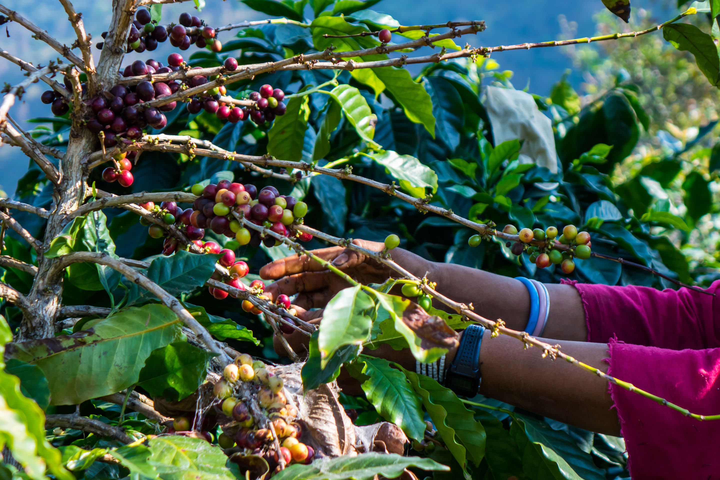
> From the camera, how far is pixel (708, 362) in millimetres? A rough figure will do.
Approximately 494 millimetres
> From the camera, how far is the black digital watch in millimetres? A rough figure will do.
Approximately 533 millimetres
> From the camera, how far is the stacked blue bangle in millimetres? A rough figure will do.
Approximately 664 millimetres
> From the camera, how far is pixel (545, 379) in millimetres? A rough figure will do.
Approximately 519 millimetres
